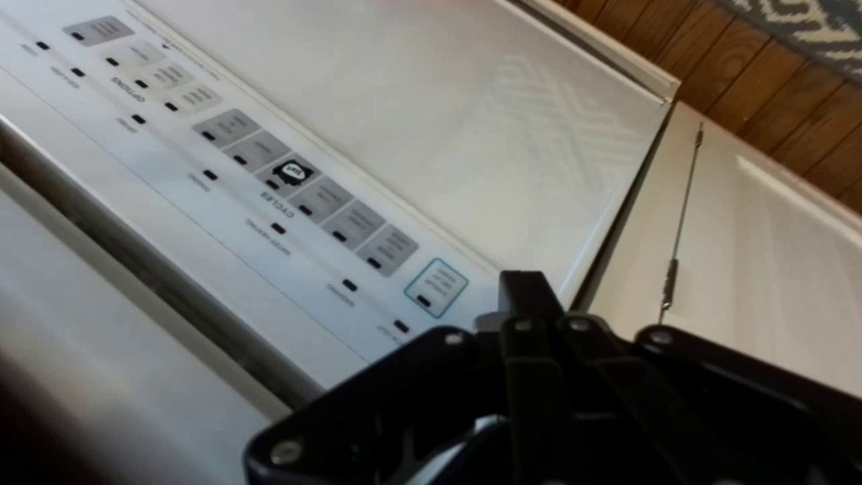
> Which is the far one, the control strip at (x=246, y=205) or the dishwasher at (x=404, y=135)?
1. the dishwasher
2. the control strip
1
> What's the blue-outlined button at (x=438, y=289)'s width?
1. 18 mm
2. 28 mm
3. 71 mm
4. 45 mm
1
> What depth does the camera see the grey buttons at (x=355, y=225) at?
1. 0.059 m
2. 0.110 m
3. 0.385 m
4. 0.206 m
4
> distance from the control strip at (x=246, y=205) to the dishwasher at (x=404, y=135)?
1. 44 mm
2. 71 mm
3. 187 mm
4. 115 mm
4
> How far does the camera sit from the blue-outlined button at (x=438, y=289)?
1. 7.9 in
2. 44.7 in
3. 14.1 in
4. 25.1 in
1
